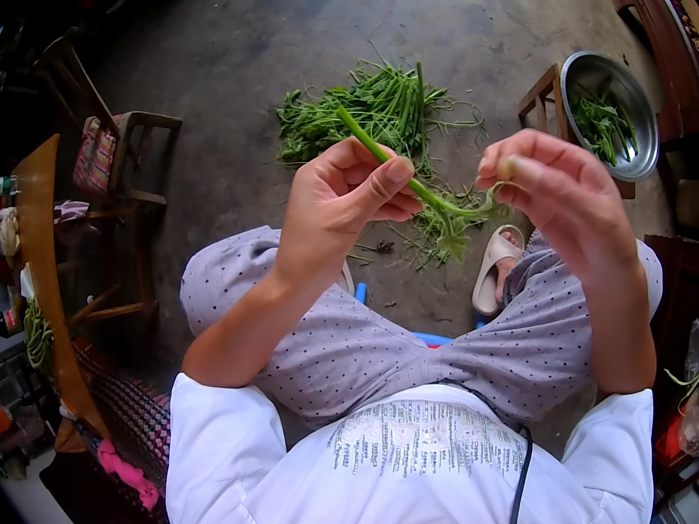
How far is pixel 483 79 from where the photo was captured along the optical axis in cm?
63.8

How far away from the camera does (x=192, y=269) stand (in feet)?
1.047

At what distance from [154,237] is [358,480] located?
1.104 meters

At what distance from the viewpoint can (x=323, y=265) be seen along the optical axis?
0.618ft

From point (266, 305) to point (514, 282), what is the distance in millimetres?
517

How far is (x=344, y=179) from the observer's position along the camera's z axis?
0.205 m

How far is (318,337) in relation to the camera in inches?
15.23

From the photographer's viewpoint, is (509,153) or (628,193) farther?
(628,193)

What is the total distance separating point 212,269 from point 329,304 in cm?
19.3

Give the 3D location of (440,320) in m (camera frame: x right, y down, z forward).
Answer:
(0.260, 0.170, 0.789)

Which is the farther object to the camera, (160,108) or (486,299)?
(160,108)

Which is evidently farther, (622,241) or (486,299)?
(486,299)

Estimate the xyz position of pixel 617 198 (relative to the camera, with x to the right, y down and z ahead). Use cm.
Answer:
(15.9, -3.8, 11.2)

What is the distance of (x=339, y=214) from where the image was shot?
179 millimetres

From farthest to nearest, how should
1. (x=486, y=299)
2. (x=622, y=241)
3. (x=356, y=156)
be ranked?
(x=486, y=299), (x=356, y=156), (x=622, y=241)

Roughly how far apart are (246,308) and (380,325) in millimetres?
313

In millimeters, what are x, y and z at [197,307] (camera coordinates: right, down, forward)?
(-180, 53, 301)

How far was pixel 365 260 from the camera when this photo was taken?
0.785m

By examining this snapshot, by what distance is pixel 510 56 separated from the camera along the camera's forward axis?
598 millimetres

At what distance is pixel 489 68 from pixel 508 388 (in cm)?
82.7

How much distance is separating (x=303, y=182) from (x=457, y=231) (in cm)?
11.5

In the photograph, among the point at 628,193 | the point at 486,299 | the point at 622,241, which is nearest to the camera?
the point at 622,241

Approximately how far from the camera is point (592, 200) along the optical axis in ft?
0.353
